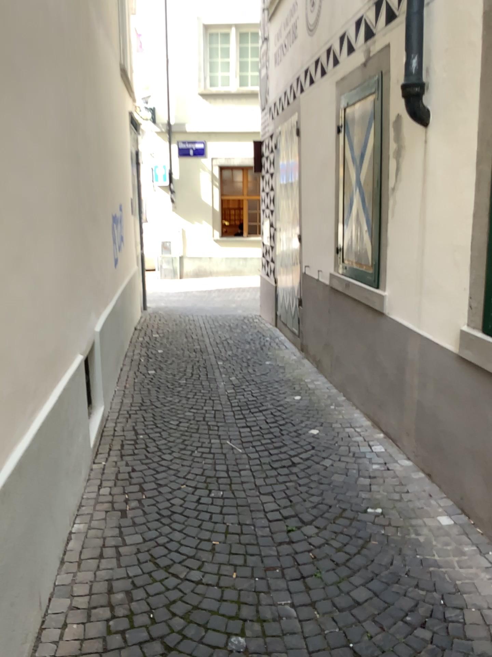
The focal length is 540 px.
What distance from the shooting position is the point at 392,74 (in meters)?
3.53

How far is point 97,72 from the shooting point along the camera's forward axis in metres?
4.71

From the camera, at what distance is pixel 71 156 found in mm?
3139

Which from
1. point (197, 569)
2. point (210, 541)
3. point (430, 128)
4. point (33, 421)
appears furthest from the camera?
point (430, 128)

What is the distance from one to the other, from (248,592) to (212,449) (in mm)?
1562

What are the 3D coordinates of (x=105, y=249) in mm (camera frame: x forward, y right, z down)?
(4746, -1226, -633)

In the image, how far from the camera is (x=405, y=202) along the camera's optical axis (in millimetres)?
3551

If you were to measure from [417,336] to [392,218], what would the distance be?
885mm

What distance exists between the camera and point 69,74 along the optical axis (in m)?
3.13

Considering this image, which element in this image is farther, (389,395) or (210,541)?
(389,395)

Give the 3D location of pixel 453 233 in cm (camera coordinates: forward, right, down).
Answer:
(294, 113, -47)

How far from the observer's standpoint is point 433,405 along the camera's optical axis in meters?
3.25

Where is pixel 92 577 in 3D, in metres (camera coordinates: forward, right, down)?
(2.43, -0.68, 1.15)

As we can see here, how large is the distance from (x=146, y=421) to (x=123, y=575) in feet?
6.44

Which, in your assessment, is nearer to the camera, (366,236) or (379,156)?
(379,156)

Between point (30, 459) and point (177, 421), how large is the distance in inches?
95.3

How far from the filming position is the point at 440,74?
2.93 meters

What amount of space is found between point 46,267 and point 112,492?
146 centimetres

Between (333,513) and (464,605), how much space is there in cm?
88

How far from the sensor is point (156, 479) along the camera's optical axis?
339cm

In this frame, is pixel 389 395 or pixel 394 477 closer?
pixel 394 477

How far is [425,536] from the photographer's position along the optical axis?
9.07ft

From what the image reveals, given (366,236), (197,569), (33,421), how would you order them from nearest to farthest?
(33,421) < (197,569) < (366,236)
